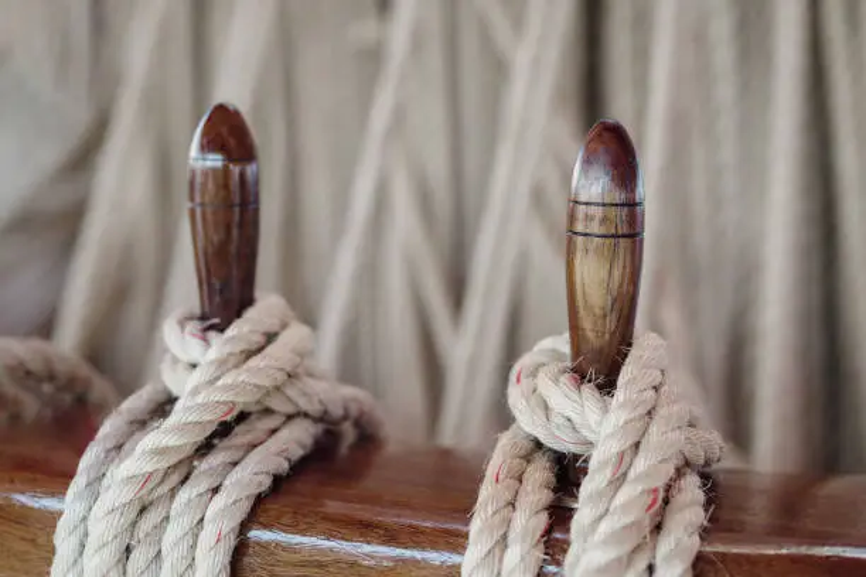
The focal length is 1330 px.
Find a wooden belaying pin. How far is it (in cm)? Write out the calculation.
Pixel: (603, 251)
Edge pixels: (600, 386), (609, 120)
Apparent size = √((609 - 600)² + (386 - 120)²) = 266 px
Actual size ≈ 13.5 cm
Depth = focal length × actual size / apparent size = 1330 × 13.5 / 266 = 67.5 cm
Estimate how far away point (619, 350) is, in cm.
70.0
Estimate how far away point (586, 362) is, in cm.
70.1
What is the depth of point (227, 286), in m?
0.800
